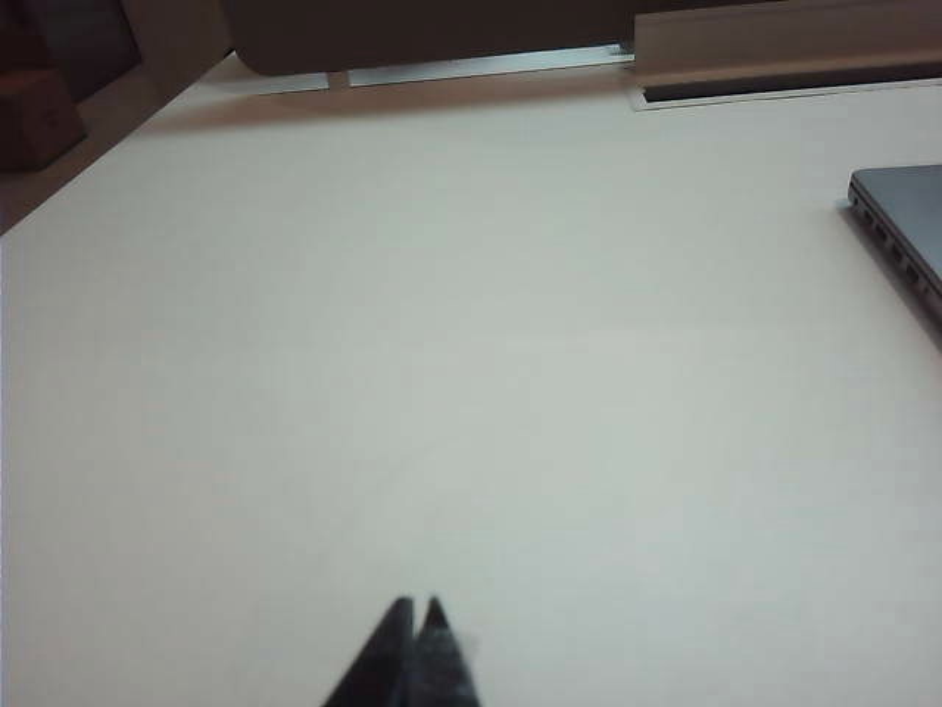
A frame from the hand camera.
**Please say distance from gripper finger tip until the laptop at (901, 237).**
35.6 centimetres.

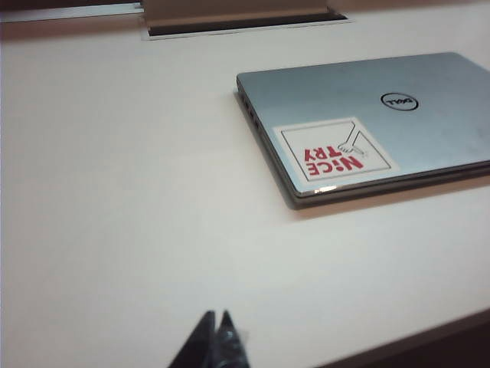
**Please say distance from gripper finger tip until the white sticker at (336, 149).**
25.2 centimetres.

